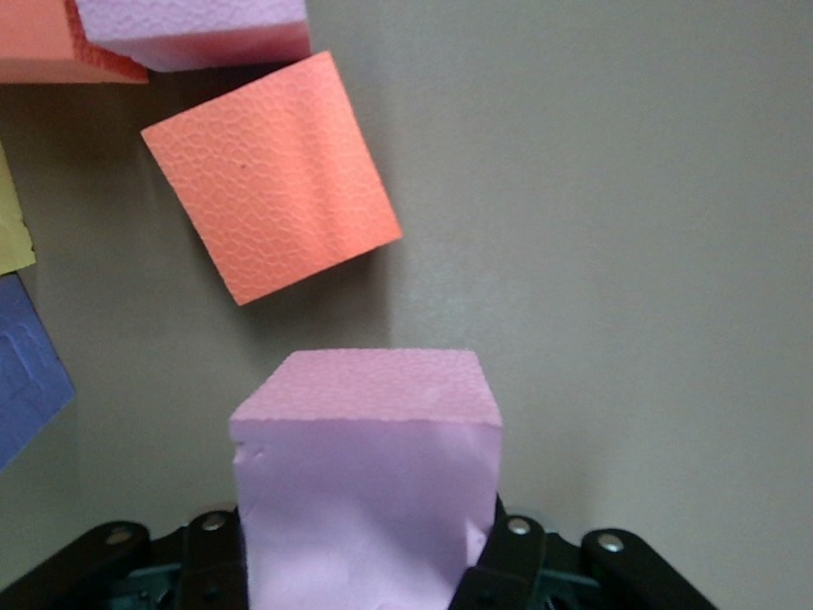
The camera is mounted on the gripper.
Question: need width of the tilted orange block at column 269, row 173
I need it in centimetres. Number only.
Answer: 5.7

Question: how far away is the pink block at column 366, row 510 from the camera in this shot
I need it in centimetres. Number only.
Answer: 11.0

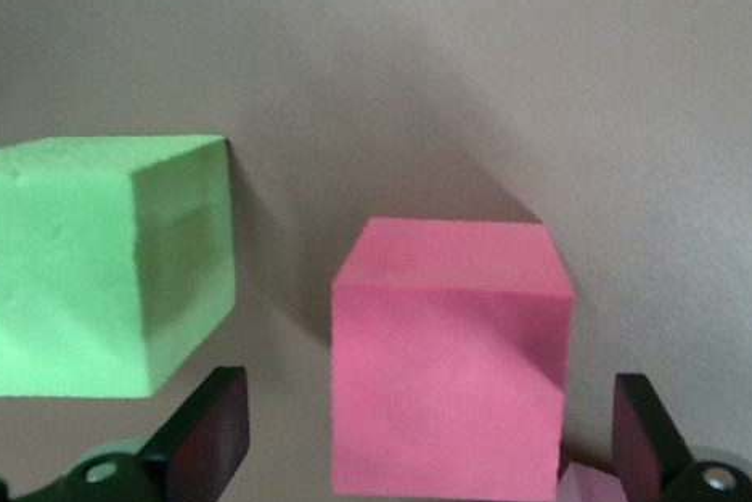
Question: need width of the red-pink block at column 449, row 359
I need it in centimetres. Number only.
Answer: 5.9

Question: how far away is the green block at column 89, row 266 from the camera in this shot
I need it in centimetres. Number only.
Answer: 15.2

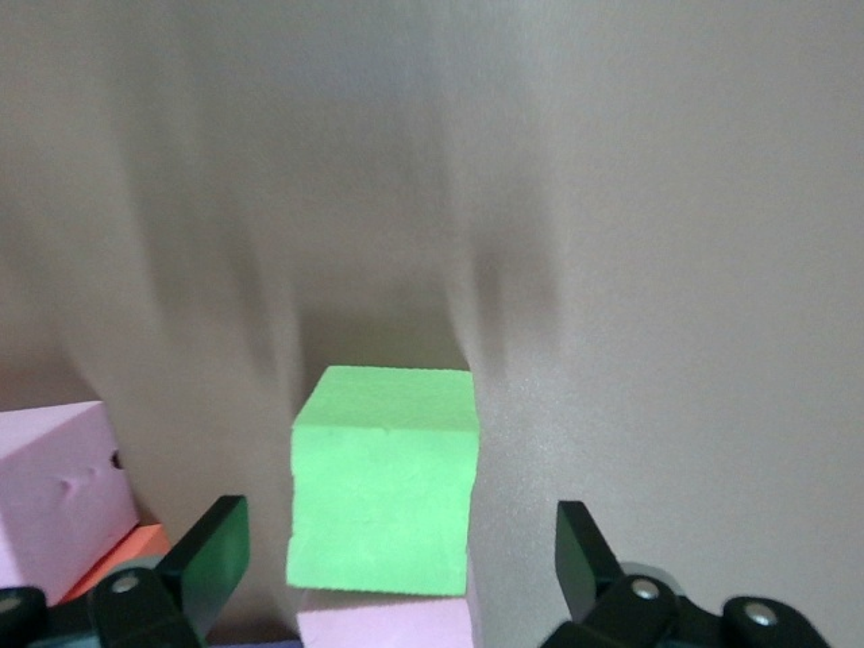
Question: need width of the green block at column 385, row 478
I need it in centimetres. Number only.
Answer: 5.3

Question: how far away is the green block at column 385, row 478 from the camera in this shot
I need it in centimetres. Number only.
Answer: 15.4

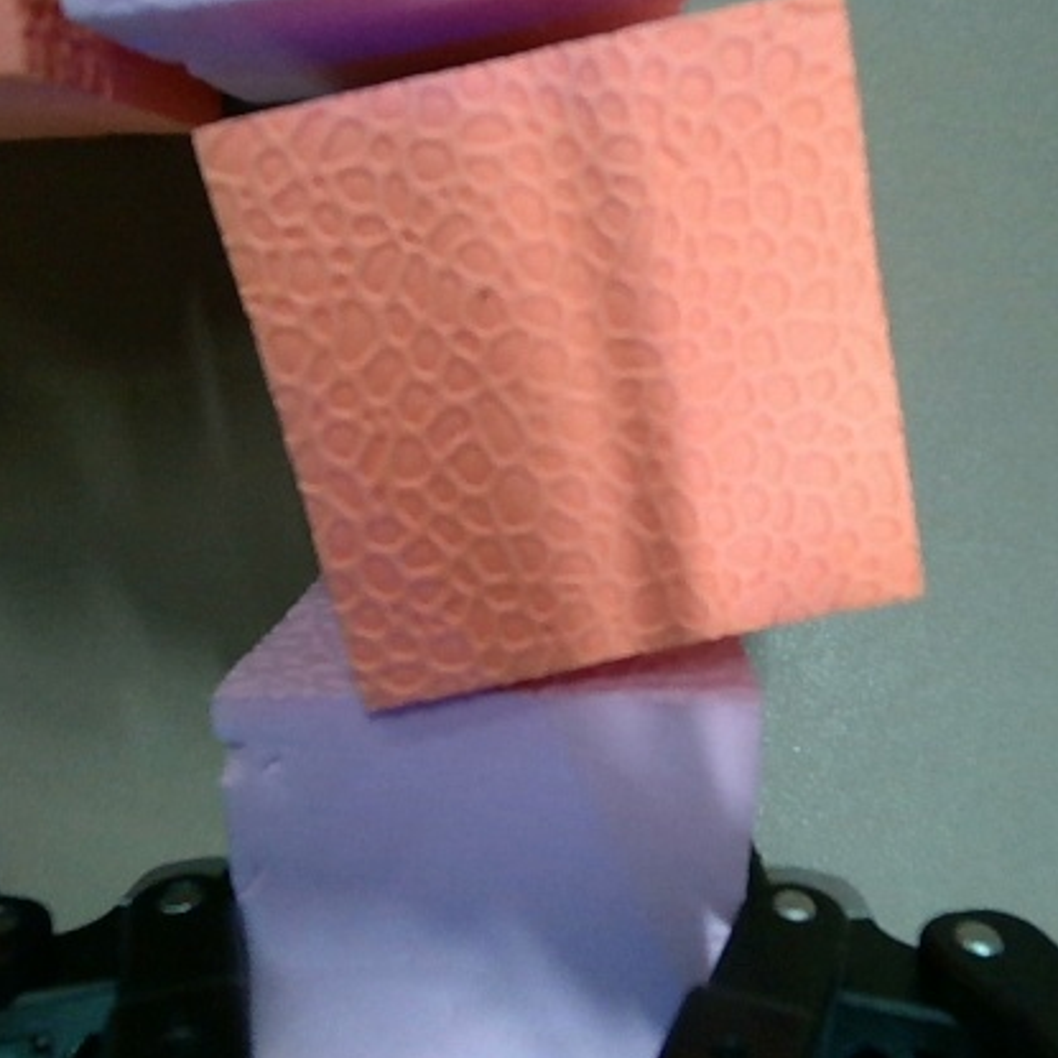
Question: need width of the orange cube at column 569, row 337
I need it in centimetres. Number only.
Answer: 5.7

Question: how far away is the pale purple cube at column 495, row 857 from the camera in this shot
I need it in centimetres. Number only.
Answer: 10.8

